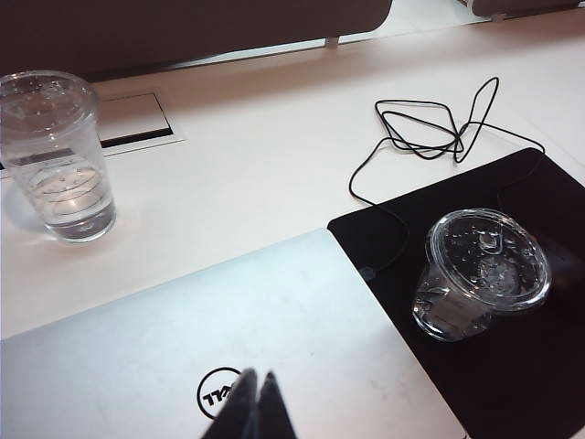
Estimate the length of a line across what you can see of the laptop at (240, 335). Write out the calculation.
Physical size ≈ 32.3 cm
Edge pixels: (18, 335), (398, 335)
Size in pixels = 398 - 18 = 380 px
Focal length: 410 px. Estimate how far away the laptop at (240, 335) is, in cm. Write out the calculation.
Distance from the camera = focal length * physical size / size in pixels = 410 * 32.3 / 380 = 34.8 cm
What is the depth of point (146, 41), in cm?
57.5
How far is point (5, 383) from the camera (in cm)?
31.6
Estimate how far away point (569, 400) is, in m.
0.372
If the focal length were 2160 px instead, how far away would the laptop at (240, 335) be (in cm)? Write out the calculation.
Distance from the camera = focal length * physical size / size in pixels = 2160 * 32.3 / 380 = 183.6 cm
